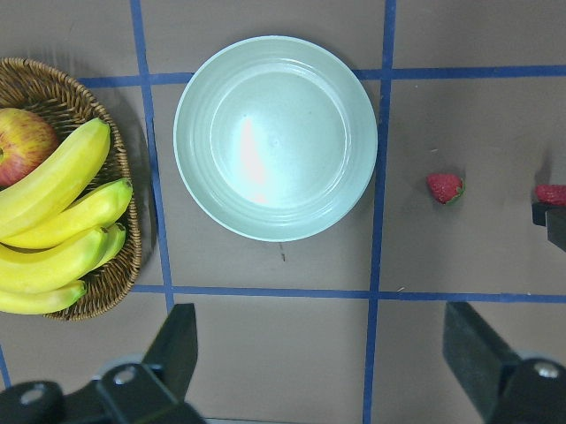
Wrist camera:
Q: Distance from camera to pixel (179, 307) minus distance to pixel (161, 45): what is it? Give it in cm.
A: About -26.7 centimeters.
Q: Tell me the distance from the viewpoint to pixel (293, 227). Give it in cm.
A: Its depth is about 43.0 centimeters.
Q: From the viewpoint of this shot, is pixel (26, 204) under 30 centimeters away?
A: No.
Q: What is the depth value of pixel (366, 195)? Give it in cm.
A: 43.3 centimeters from the camera.
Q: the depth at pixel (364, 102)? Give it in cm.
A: Maybe 38.3 centimeters.
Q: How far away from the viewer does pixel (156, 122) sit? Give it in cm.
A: About 42.8 centimeters from the camera.
